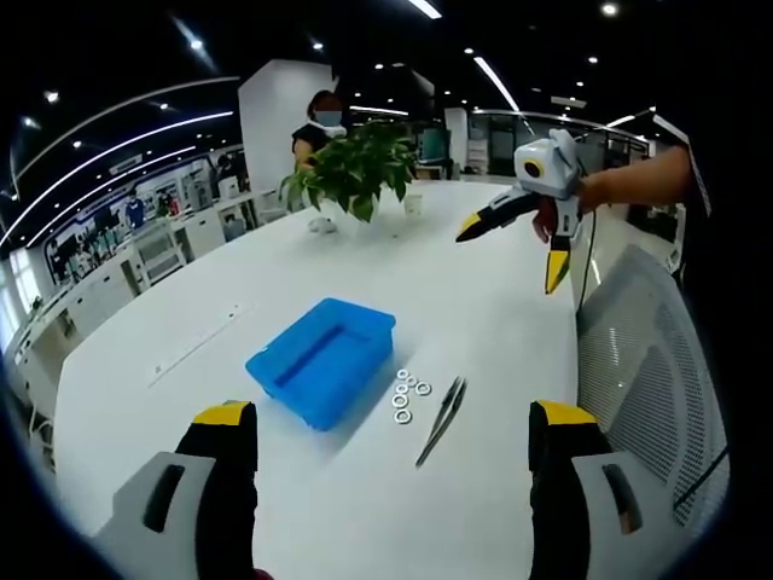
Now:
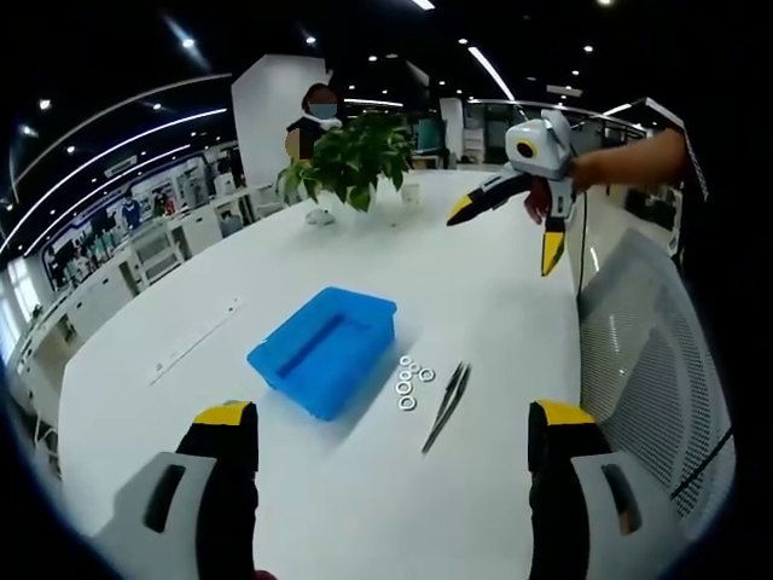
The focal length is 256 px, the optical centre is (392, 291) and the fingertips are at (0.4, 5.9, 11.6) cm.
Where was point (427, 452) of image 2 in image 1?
[422, 464]
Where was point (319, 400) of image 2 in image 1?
[316, 411]
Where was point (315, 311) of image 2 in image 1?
[315, 320]
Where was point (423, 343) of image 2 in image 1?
[421, 357]
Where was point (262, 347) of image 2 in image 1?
[261, 355]
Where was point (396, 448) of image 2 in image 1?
[391, 460]
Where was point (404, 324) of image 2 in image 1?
[402, 338]
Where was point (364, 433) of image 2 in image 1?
[360, 444]
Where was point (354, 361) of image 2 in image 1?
[352, 373]
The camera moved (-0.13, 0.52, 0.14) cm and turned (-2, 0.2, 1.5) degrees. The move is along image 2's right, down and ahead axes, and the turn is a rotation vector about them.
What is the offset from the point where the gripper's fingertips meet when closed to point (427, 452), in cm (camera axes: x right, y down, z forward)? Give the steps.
In image 1: (422, 464)
Lens distortion: too large to triangulate
Depth ≈ 20.9 cm
Right of the camera ≈ 3.4 cm
Down from the camera ≈ 15.4 cm
From the fingertips = (right, down, depth) − fingertips = (3.4, 15.4, 20.9) − (0.4, 5.9, 11.6) = (3.0, 9.5, 9.3) cm
Between the fingers? no
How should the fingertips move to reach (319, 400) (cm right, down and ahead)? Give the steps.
In image 1: (316, 411)
Lens distortion: too large to triangulate
Depth ≈ 22.2 cm
Right of the camera ≈ -7.0 cm
Down from the camera ≈ 10.5 cm
From the fingertips = (right, down, depth) − fingertips = (-7.0, 10.5, 22.2) − (0.4, 5.9, 11.6) = (-7.4, 4.6, 10.6) cm
Between the fingers? no
